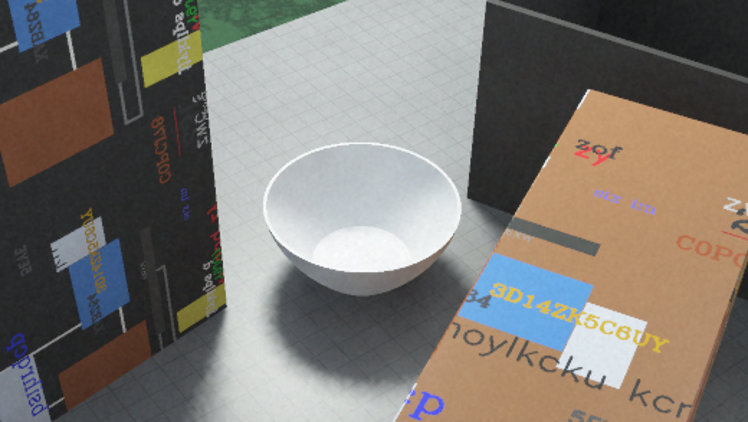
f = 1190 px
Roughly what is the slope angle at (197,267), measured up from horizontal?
Approximately 90°
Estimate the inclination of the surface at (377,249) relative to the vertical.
Approximately 90°
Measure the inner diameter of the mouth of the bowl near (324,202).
Approximately 8.4 cm
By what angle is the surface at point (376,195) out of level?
Approximately 54°
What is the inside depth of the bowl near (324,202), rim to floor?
Approximately 3.3 cm
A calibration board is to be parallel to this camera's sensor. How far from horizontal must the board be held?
Approximately 49°
